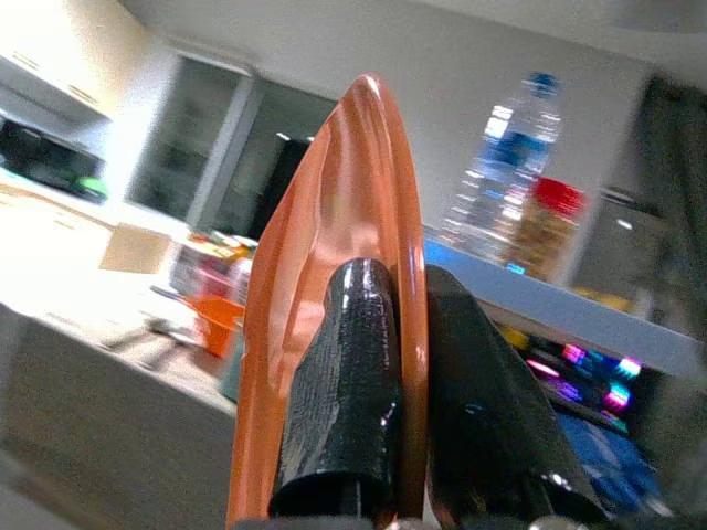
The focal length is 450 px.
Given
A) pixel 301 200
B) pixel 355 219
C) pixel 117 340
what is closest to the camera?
pixel 355 219

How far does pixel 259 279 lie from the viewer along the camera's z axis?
21.4 centimetres

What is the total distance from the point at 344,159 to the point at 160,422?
0.380 m

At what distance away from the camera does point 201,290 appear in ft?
2.680

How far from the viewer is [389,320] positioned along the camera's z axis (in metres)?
0.069

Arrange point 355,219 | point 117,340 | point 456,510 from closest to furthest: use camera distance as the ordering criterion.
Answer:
1. point 456,510
2. point 355,219
3. point 117,340

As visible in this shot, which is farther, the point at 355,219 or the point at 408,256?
the point at 355,219

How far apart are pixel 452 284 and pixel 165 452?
433 mm

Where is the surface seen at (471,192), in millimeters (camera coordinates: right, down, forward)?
(126, -72, 483)

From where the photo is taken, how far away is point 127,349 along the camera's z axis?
1.557 feet

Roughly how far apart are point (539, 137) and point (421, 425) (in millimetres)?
483

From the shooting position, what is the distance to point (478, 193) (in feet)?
1.564

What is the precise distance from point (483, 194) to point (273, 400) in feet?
1.214

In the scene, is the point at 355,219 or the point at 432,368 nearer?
the point at 432,368

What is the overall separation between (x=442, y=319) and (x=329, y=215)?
0.090 m

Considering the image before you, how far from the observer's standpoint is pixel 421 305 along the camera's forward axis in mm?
69

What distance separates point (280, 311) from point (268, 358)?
19 millimetres

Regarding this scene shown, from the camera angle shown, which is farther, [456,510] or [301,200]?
[301,200]

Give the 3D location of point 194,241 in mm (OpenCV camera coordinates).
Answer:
(-328, -36, 919)

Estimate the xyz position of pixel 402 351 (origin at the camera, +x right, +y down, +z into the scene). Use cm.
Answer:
(0.7, 1.4, 6.5)

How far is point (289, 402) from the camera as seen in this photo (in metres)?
0.064

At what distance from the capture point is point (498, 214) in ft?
1.543

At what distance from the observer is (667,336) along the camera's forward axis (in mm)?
365
